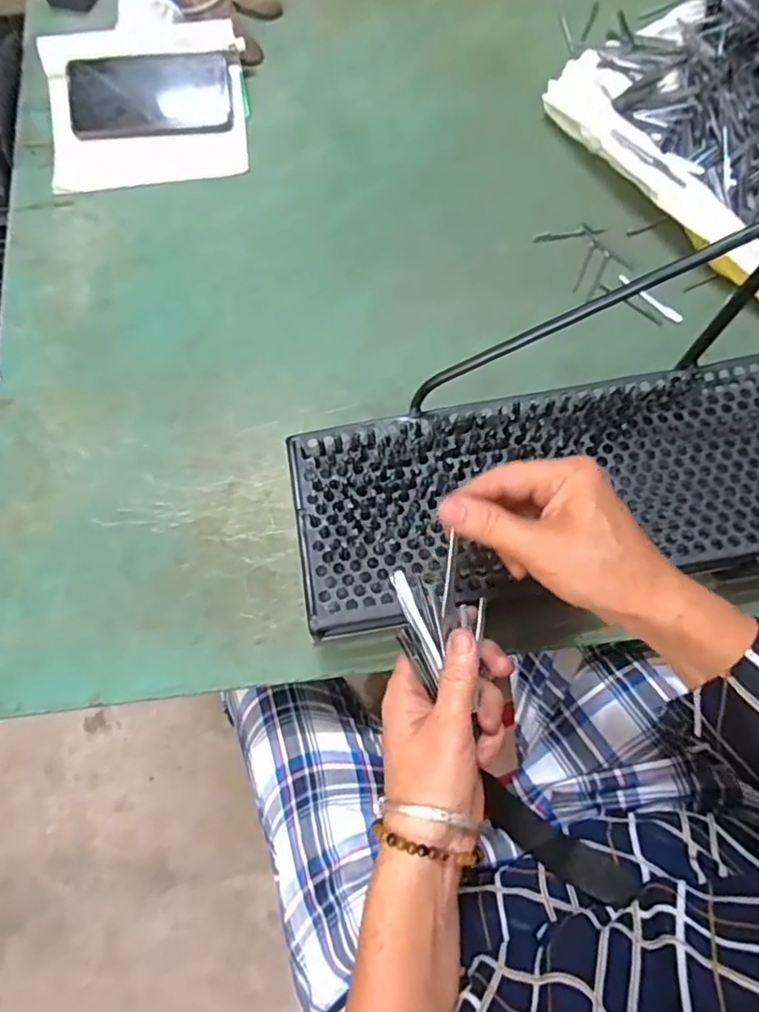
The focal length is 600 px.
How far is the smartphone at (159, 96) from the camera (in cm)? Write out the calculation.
Edge pixels: (68, 101), (231, 91)
Actual size across the view ≈ 17.1 cm
Size in the image = √((231 - 68)² + (101 - 91)²) = 163 px
Depth = focal length · actual size / size in the image = 600 · 17.1 / 163 = 62.9 cm
